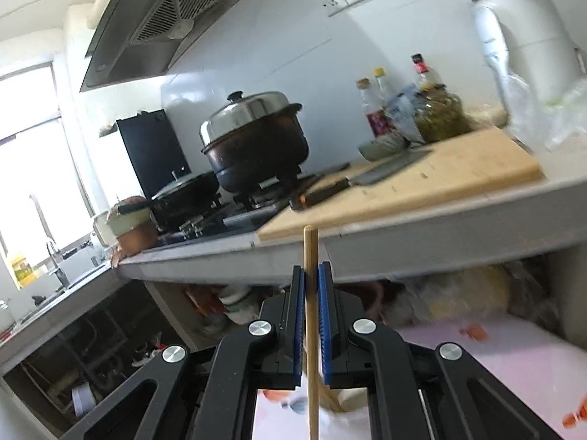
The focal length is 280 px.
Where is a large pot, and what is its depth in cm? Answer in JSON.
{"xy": [255, 142], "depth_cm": 63.2}
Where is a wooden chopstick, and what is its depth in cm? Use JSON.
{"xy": [313, 361], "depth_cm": 12.1}
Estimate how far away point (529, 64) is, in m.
0.364
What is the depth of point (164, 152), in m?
1.258
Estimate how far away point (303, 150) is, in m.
0.716
